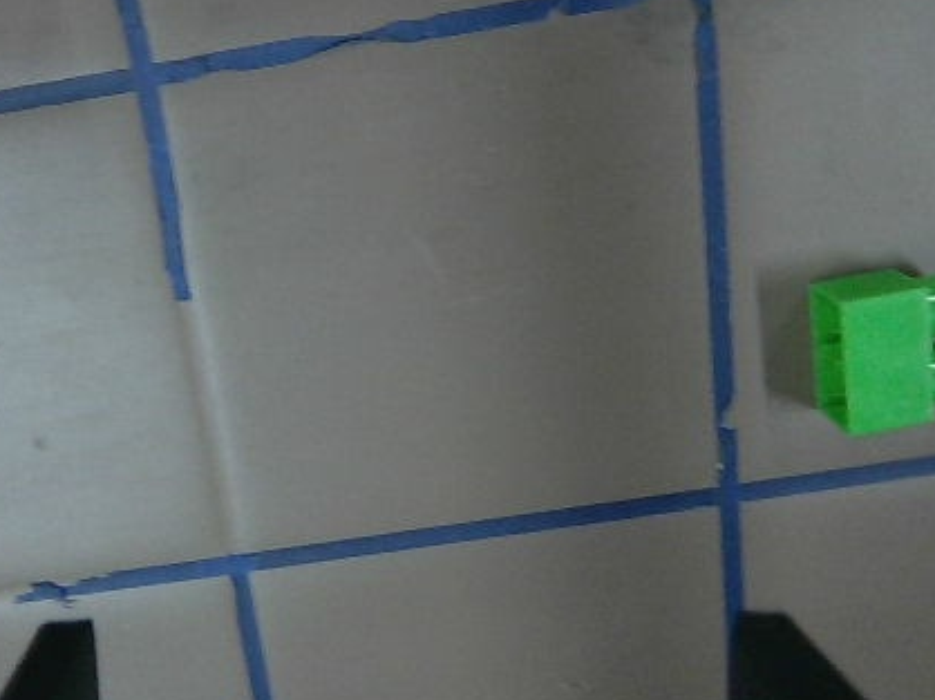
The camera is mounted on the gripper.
Input: How far is the green block at column 886, row 372 in front of your fingers, counting only the direction they point, in centimeters? Leave out the unit.
Output: 28.6
Input: Relative to the TCP, is the green block at column 886, row 372 off to the right? Answer yes or no.
Output: Yes.
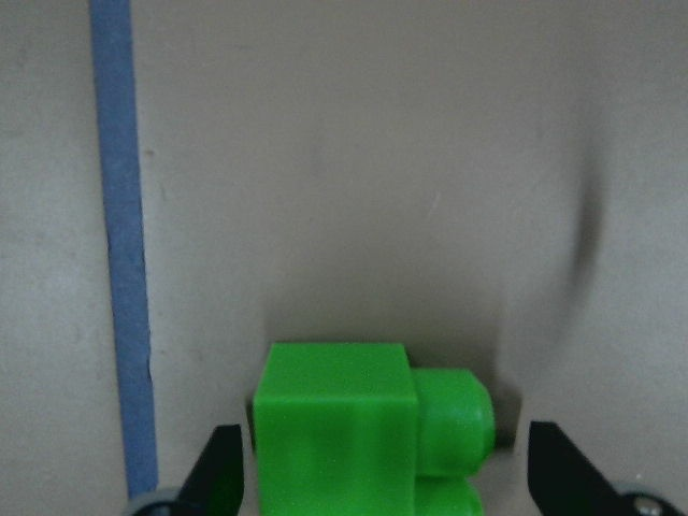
Input: Relative to the TCP, is the green block at column 347, row 419 off to the right? Answer yes or no.
Output: No.
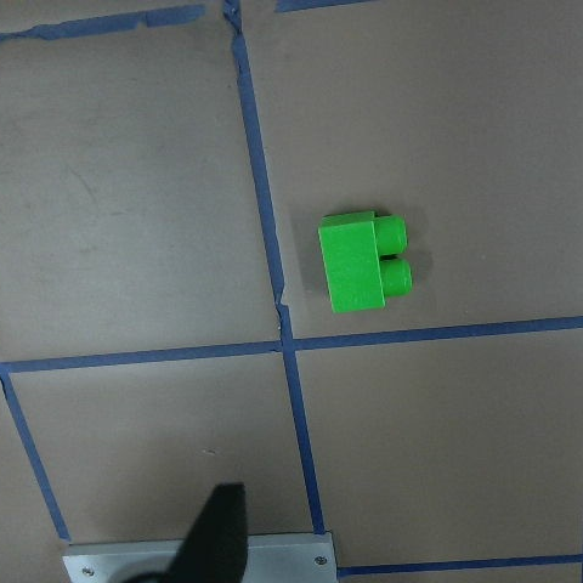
Input: Relative to the TCP, is the green block at column 361, row 242 off to the right? Answer yes or no.
Output: No.
